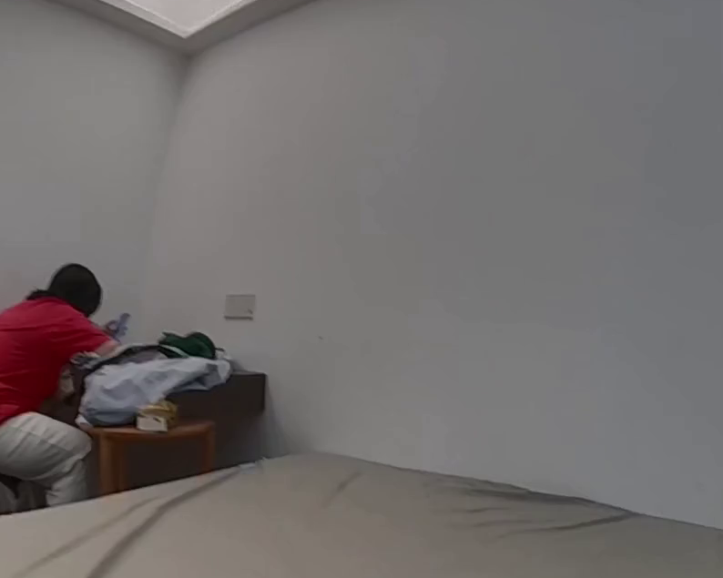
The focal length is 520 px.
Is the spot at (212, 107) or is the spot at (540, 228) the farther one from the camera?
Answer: The spot at (212, 107)
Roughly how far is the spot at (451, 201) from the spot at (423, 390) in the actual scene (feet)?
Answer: About 1.9 ft
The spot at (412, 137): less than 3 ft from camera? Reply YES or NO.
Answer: NO
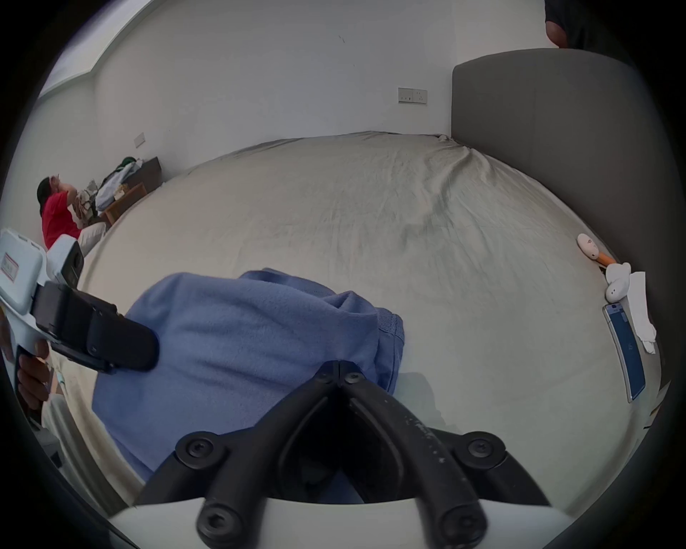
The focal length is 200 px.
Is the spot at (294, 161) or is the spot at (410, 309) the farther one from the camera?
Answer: The spot at (294, 161)
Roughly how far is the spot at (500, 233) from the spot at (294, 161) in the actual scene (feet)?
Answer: About 2.0 ft
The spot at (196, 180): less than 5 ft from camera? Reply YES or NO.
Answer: YES
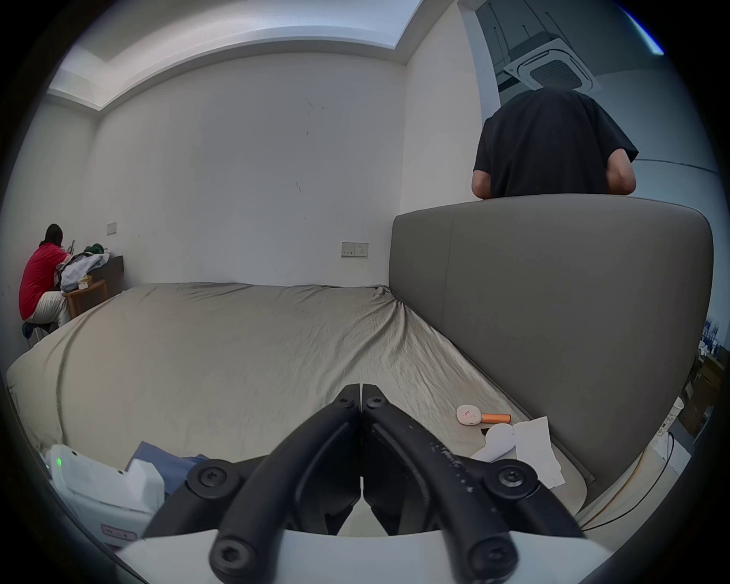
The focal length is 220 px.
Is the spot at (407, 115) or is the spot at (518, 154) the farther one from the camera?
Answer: The spot at (407, 115)
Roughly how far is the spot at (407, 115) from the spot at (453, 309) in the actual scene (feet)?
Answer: About 4.5 ft
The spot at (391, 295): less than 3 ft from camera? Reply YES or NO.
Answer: NO
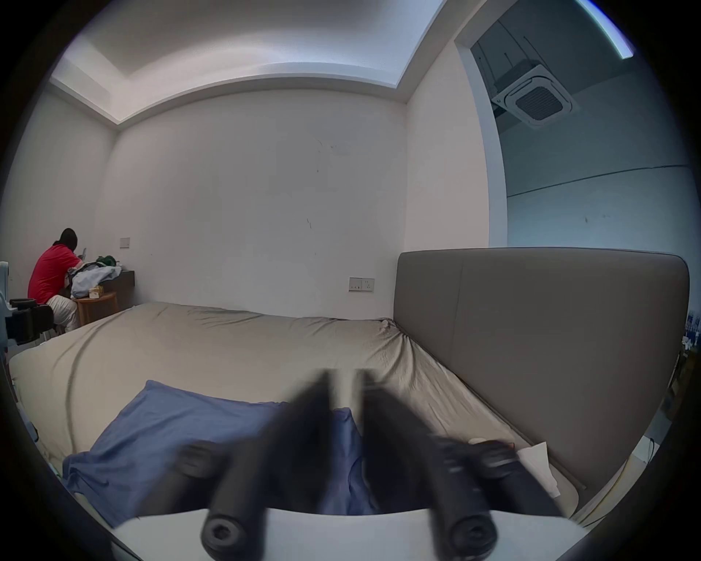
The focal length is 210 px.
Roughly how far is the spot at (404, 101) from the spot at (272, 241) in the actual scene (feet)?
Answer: About 5.4 ft
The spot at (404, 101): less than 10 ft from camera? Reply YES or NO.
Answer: YES
